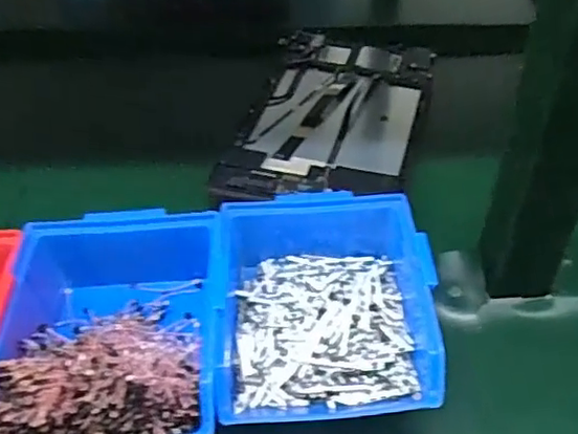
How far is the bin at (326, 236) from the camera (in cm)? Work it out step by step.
Edge pixels: (329, 191), (329, 419)
True size ≈ 14.1 cm
Apparent size = 419 - 191 = 228 px
Focal length ≈ 630 px
Distance from the camera = focal length × true size / apparent size = 630 × 14.1 / 228 = 39.0 cm
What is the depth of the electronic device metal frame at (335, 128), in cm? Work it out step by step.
Edge pixels: (208, 178), (403, 176)
True size ≈ 17.3 cm
Apparent size = √((403 - 208)² + (178 - 176)²) = 195 px
Distance from the camera = focal length × true size / apparent size = 630 × 17.3 / 195 = 55.9 cm
